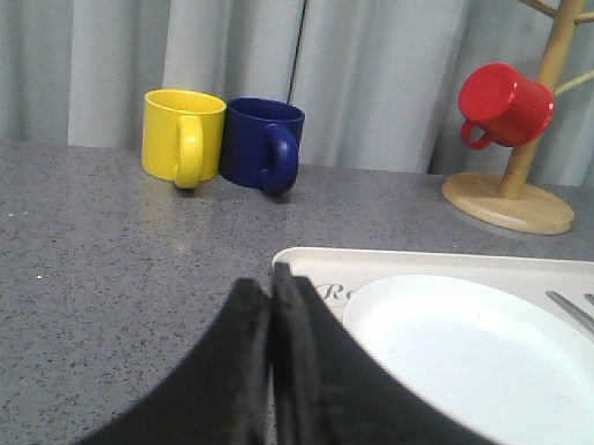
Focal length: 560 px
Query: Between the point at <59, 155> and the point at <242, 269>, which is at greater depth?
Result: the point at <59, 155>
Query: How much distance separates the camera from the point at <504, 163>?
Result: approx. 30.6 inches
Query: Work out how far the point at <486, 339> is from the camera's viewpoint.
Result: approx. 17.1 inches
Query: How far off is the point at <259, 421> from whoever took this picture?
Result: approx. 3.3 inches
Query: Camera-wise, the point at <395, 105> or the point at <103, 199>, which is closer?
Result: the point at <103, 199>
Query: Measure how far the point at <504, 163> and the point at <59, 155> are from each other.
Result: approx. 22.4 inches
